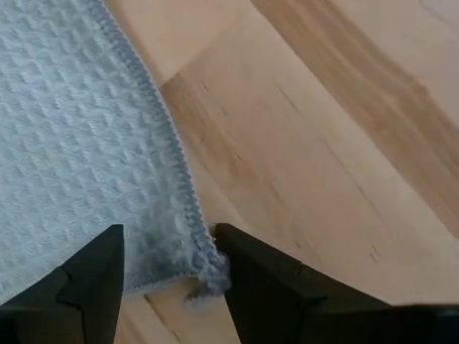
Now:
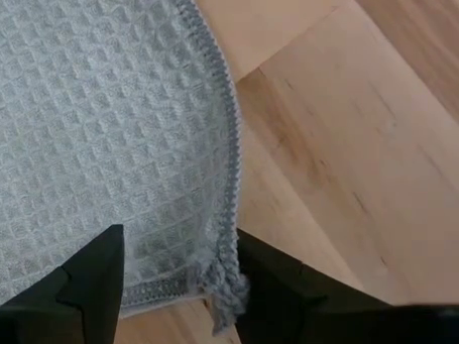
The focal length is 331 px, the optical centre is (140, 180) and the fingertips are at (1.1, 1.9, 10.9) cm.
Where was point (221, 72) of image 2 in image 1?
[146, 81]
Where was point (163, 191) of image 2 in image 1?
[102, 194]
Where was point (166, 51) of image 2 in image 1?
[93, 64]
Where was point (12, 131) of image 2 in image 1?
out of view
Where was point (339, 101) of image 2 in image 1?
[250, 100]
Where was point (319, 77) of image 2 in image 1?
[231, 79]
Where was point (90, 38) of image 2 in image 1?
[22, 53]
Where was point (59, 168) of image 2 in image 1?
[2, 179]
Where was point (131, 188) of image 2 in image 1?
[71, 192]
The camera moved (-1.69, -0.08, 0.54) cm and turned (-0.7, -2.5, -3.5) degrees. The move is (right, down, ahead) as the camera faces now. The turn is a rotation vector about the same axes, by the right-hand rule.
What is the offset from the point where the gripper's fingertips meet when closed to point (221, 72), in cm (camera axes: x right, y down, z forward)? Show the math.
Same point in image 1: (146, 81)
Lens distortion: small
Corrected for the turn = (146, 81) rotated by (0.7, 2.5, 3.5) degrees = (167, 77)
Parallax in x = 167 − 221 = -54 px
Pixels from centre = 167 − 140 = 27 px
Depth = (focal length × move right − pixels from centre × move ahead) / parallax = (331 × (-1.69) − 27 × 0.54) / (-54) = (-559.39 − 14.58) / (-54) = -573.97 / (-54) = 10.6 cm
Right of the camera = (x − centre x) × depth / focal length = (221 − 140) × 10.6 / 331 = 2.6 cm
Down from the camera = (y − centre y) × depth / focal length = (72 − 180) × 10.6 / 331 = -3.5 cm
Offset = (right, down, depth) − fingertips = (2.6, -3.5, 10.6) − (1.1, 1.9, 10.9) = (1.5, -5.4, -0.3) cm
Is that point where the fingertips would close? no
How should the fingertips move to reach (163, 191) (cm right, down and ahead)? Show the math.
Same point in image 1: (102, 194)
Lens distortion: small
Corrected for the turn = (102, 194) rotated by (0.7, 2.5, 3.5) degrees = (116, 188)
Parallax in x = 116 − 163 = -47 px
Pixels from centre = 116 − 140 = -24 px
Depth = (focal length × move right − pixels from centre × move ahead) / parallax = (331 × (-1.69) − (-24) × 0.54) / (-47) = (-559.39 − (-12.96)) / (-47) = -546.43 / (-47) = 11.6 cm
Right of the camera = (x − centre x) × depth / focal length = (163 − 140) × 11.6 / 331 = 0.8 cm
Down from the camera = (y − centre y) × depth / focal length = (191 − 180) × 11.6 / 331 = 0.4 cm
Offset = (right, down, depth) − fingertips = (0.8, 0.4, 11.6) − (1.1, 1.9, 10.9) = (-0.3, -1.5, 0.7) cm
Is that point where the fingertips would close? maybe
